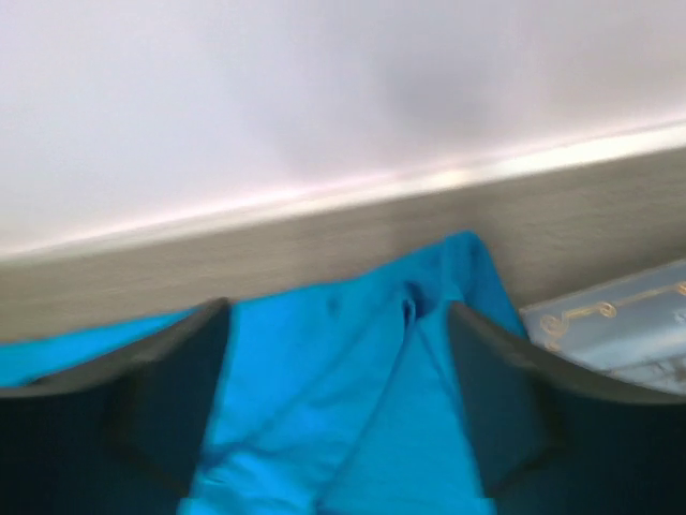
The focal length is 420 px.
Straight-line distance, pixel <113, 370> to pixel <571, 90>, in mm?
227 millimeters
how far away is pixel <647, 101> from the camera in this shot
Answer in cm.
21.9 centimeters
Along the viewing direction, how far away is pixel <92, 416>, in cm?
6.9 centimeters
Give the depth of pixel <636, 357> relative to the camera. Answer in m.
0.188 meters
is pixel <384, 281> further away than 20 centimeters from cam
yes
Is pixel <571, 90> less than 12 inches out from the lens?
yes
